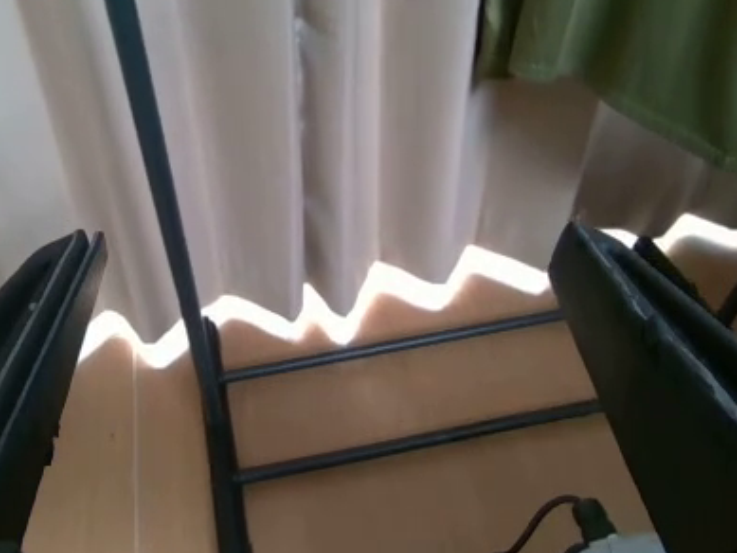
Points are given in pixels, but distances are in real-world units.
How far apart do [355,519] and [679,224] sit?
79.6 centimetres

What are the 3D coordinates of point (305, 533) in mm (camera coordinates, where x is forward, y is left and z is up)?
(802, 83, -332)

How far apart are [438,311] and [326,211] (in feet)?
0.995

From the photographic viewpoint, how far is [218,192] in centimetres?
86.0

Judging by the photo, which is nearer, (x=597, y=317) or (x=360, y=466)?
(x=597, y=317)

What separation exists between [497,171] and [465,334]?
25.9 centimetres

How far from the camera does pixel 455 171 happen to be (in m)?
0.882

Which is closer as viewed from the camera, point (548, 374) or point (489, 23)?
point (489, 23)

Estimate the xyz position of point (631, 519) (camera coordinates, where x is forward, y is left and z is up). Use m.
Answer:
(0.842, -0.328, -0.309)

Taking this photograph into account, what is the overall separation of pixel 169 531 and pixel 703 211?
1.014m

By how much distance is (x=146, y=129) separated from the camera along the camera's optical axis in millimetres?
518

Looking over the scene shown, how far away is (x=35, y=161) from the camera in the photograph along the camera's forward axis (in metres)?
0.715

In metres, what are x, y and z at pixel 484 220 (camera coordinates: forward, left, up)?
(1.057, -0.183, 0.092)

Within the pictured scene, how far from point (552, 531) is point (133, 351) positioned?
0.670 meters

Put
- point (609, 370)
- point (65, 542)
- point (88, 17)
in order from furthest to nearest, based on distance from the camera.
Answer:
point (65, 542), point (88, 17), point (609, 370)

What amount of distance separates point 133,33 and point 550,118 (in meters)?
0.624

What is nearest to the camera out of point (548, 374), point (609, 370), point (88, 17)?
point (609, 370)

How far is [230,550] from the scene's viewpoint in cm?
75.4

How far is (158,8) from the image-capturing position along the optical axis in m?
0.653

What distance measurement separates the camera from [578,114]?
908 millimetres

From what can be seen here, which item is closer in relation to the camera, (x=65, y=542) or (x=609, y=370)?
(x=609, y=370)

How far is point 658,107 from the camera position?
0.685 m

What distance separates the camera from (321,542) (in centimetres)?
79.6
